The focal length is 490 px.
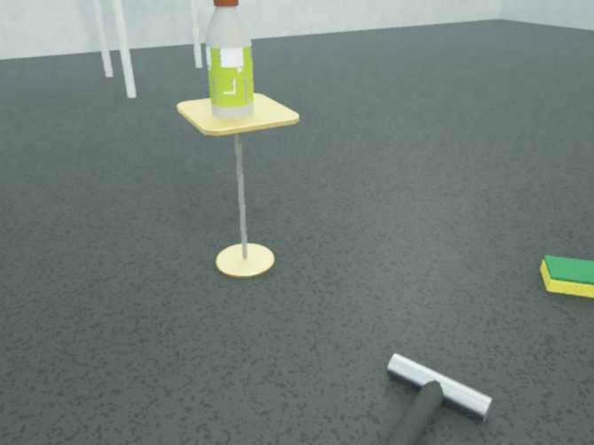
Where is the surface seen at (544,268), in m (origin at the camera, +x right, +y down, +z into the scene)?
(0.372, 0.070, 0.735)

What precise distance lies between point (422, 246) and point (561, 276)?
212 mm

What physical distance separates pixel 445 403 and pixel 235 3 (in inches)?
20.12

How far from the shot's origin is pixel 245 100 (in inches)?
24.42

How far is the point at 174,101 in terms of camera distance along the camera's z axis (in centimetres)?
163.8

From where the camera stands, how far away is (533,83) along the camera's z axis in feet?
6.148

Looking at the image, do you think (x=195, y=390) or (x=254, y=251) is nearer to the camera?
(x=195, y=390)

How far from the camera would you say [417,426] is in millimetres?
480

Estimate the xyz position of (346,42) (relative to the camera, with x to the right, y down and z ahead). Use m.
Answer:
(0.275, -1.013, 2.755)

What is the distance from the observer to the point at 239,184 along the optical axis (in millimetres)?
711

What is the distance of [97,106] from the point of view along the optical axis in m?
1.591

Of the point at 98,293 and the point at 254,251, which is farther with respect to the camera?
the point at 254,251

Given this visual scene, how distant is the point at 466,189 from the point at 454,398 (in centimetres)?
59.9

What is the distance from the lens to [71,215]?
92.0 cm

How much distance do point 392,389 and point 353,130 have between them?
93.6 centimetres

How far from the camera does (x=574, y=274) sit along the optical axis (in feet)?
2.307
